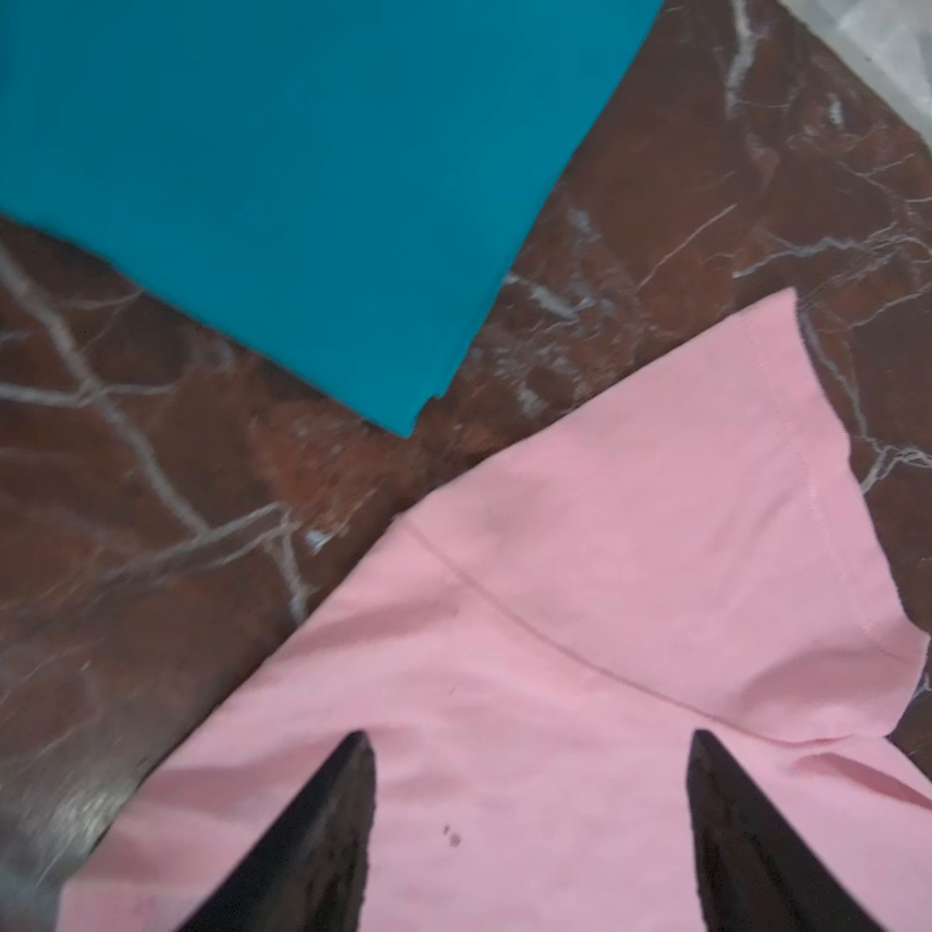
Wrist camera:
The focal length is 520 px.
the teal shirt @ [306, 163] alignment move from the tool axis	Left by 63 mm, then up by 93 mm
the pink t-shirt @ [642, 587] L/R of the fingertips	Right
camera depth of the teal shirt	154 mm
the pink t-shirt distance along gripper axis	107 mm
